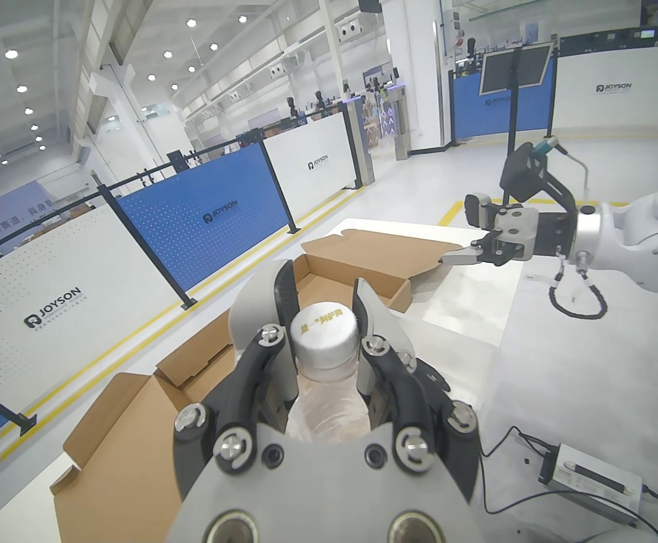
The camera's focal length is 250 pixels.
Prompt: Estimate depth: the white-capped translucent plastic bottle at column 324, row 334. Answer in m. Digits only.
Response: 0.114

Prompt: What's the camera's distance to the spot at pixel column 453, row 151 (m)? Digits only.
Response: 3.749

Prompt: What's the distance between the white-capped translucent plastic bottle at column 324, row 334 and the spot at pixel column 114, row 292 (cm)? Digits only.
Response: 247.5

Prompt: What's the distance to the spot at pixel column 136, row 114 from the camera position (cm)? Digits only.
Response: 374.9

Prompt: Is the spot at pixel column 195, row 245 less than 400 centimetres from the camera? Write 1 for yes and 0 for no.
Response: 1

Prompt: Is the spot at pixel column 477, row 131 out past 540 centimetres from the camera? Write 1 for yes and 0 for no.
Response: 0

